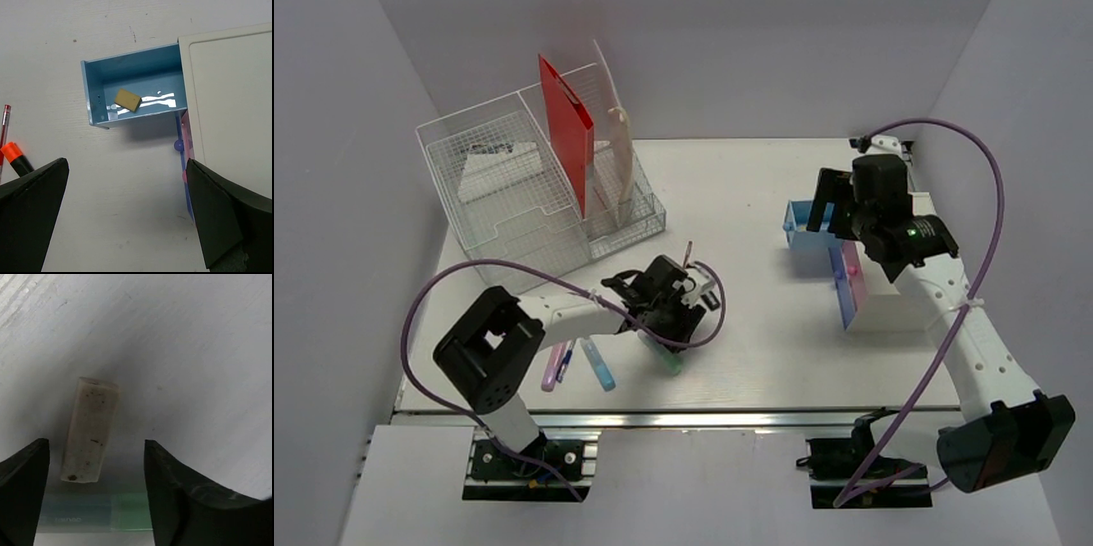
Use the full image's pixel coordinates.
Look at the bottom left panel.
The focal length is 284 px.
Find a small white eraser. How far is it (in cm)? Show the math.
Pixel: (89, 427)
Opposite edges: (80, 483), (100, 380)
Span in pixels = sqrt((100 - 80)^2 + (483 - 380)^2) = 105 px
Actual span ≈ 5.5 cm
Depth = focal length * actual span / span in pixels = 284 * 5.5 / 105 = 14.9 cm
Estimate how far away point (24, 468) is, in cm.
10.8
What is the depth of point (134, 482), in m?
0.166
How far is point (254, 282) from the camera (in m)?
0.136
